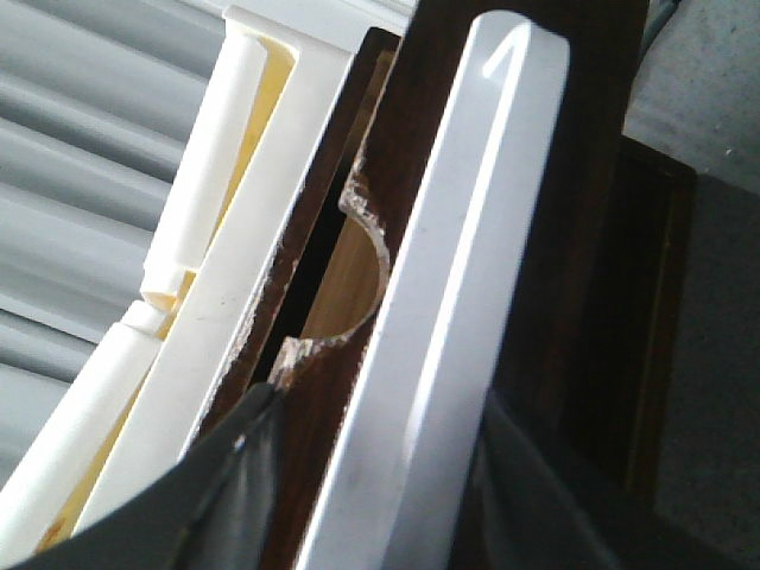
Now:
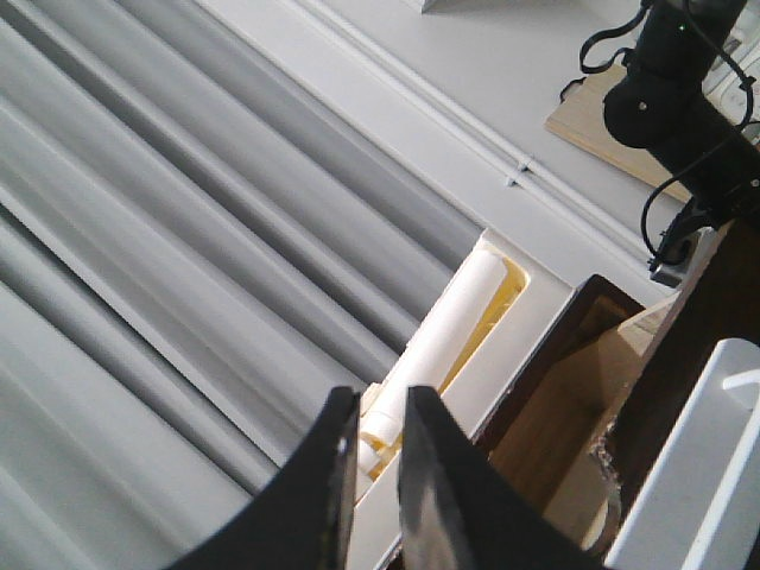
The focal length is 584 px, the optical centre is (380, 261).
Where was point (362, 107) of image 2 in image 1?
out of view
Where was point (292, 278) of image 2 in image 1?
[103, 168]
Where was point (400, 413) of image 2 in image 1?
[183, 253]
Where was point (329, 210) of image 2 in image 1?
[121, 78]
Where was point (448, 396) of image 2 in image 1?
[231, 217]
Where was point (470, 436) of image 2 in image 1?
[268, 256]
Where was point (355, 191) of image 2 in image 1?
[145, 48]
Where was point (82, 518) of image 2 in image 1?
out of view
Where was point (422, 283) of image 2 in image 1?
hidden
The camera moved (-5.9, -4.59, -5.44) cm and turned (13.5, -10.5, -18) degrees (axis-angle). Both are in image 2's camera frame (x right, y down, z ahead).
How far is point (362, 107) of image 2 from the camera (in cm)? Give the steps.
Same point in image 1: out of view, so can't triangulate
Estimated depth ~ 116.6 cm
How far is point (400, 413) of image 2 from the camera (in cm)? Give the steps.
Same point in image 1: (183, 253)
Lens distortion: small
With the camera's turn undone = (183, 253) rotated by (-13.5, 10.5, 18) degrees = (284, 345)
Shift in x = 284 - 400 = -116 px
Pixels from centre = 284 - 380 = -96 px
Depth = (focal length * move right - pixels from centre * move ahead) / shift = (584 * (-5.9) - (-96) * (-5.44)) / (-116) = (-3445.6 - 522.24) / (-116) = -3967.84 / (-116) = 34.2 cm
